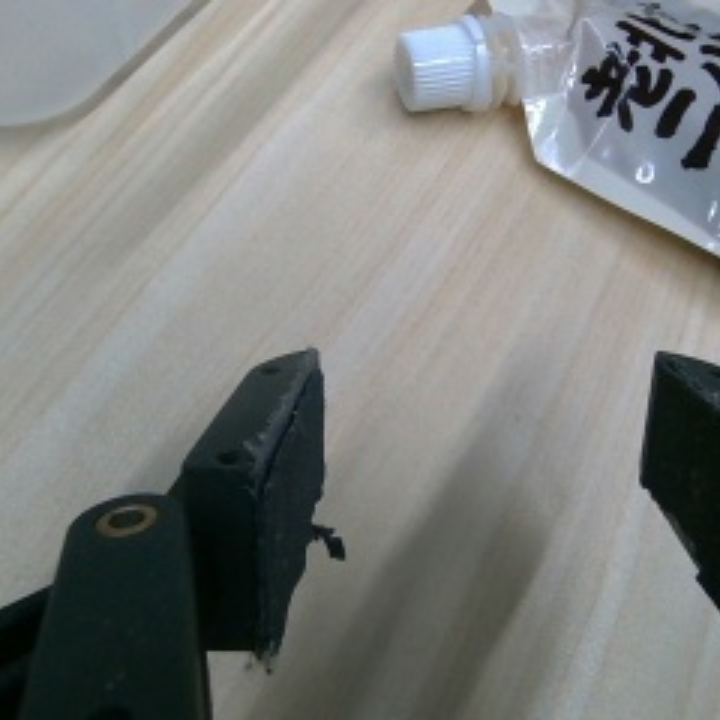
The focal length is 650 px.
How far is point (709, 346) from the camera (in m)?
0.151
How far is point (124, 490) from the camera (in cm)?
11.6
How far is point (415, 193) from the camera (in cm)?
15.1
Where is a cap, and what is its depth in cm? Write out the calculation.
Position in the image: (439, 52)
Edges: (396, 68), (489, 61)
Span in pixels = √((489 - 396)² + (68 - 61)²) = 93 px
Real span ≈ 2.2 cm
Depth = focal length · real span / span in pixels = 650 · 2.2 / 93 = 15.4 cm
